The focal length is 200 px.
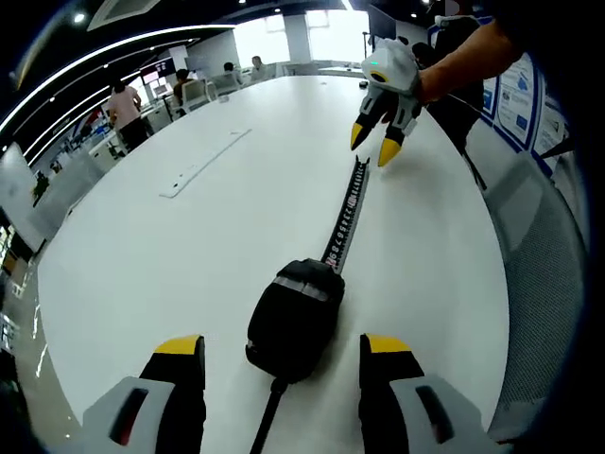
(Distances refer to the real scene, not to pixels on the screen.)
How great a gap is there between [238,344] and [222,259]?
0.103 meters

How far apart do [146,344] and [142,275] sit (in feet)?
0.332

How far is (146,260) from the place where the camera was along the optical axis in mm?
237

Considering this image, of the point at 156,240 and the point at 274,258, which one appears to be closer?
the point at 274,258

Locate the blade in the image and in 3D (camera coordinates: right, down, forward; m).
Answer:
(347, 214), at (0.071, -0.032, 0.245)

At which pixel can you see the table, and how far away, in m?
(274, 161), 0.353 m

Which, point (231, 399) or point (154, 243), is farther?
point (154, 243)

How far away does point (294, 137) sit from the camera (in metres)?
0.417

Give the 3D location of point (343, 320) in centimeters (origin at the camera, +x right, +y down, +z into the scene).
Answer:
(5.0, 7.6, 17.4)

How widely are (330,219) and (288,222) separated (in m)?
0.053

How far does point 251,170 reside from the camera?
340mm

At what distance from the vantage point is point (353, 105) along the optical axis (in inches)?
23.54

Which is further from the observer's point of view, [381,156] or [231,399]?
[381,156]

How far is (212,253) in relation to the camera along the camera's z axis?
23.4 cm

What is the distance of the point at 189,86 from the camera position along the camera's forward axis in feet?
6.714

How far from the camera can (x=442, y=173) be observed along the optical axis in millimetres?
310

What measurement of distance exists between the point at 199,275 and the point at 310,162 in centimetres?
26.2

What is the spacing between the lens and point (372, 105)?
0.254 m

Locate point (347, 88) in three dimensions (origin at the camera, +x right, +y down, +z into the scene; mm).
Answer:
(318, -854, 865)

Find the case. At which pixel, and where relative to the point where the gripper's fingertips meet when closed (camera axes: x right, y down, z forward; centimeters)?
(294, 317), offset (-0.2, -1.5, -0.8)
